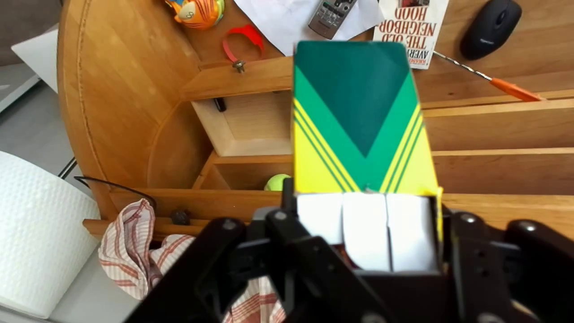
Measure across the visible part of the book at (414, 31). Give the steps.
Actual size ≈ 9.9 cm
Edge pixels: (378, 25), (438, 35)
Apparent size = √((438 − 378)² + (35 − 25)²) = 61 px
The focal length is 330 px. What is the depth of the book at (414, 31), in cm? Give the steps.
Distance = focal length × actual size / apparent size = 330 × 9.9 / 61 = 53.6 cm
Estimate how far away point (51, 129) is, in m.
0.996
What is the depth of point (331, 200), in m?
0.136
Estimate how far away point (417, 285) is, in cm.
9.1
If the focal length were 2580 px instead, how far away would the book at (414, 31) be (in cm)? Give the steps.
Distance = focal length × actual size / apparent size = 2580 × 9.9 / 61 = 418.7 cm
